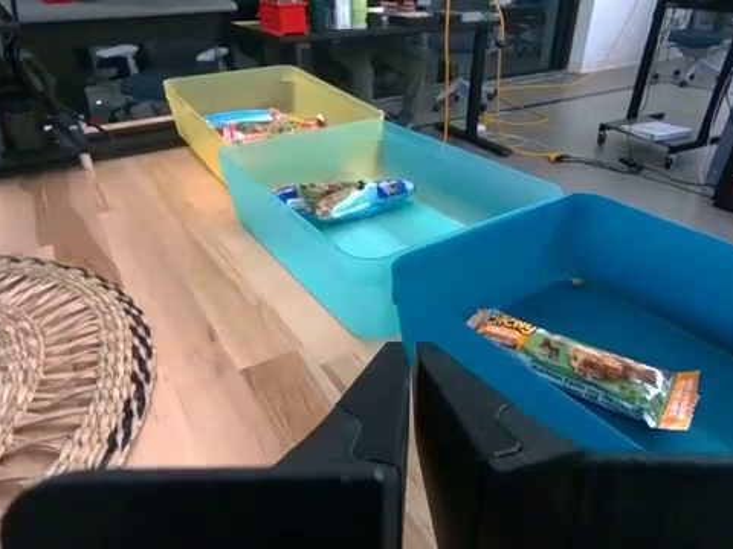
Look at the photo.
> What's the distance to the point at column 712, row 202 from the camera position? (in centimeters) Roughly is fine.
245cm
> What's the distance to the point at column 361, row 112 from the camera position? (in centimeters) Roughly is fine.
58cm
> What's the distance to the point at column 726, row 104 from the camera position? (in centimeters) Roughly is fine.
294cm
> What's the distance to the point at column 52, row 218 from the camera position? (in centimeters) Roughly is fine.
48cm
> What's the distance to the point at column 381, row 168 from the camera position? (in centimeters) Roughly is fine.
55cm
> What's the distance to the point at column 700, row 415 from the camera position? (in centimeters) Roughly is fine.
27cm
